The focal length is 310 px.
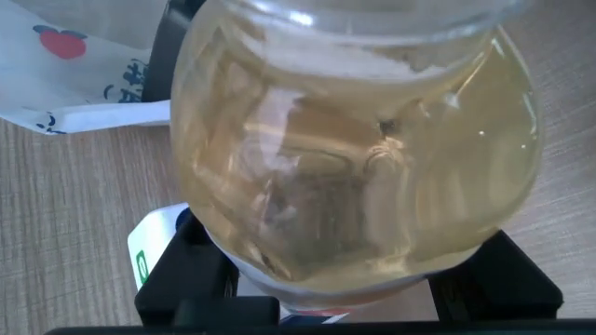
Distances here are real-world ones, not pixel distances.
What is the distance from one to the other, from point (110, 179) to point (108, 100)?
63 millimetres

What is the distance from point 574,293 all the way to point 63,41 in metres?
0.478

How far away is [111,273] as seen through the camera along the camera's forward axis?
18.1 centimetres

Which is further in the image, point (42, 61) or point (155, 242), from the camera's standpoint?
point (42, 61)

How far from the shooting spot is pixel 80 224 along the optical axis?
183 millimetres

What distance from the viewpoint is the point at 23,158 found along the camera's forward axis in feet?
0.598

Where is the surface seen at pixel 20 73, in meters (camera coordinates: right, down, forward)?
(-0.171, -0.058, 0.186)

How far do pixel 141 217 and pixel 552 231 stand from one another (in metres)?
0.359

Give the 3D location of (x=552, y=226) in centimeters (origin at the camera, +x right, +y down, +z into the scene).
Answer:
(24.2, 5.7, 28.6)

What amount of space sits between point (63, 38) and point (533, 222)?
43.7 centimetres

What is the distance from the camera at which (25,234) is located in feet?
0.549

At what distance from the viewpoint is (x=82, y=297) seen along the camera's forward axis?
0.169 m

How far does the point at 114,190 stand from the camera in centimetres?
20.3

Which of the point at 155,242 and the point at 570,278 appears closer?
the point at 155,242

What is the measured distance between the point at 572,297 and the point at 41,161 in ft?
1.452

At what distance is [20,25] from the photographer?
0.205 metres

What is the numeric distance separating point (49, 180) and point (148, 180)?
5.6 centimetres

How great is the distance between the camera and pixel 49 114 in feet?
0.535

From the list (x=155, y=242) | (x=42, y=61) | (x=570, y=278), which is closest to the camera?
(x=155, y=242)

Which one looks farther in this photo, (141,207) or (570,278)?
(570,278)

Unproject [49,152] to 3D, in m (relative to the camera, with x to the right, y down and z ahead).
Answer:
(-0.158, -0.010, 0.192)

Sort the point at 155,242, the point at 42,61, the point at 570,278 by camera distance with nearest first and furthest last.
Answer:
the point at 155,242 < the point at 42,61 < the point at 570,278

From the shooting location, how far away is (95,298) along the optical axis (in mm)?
172
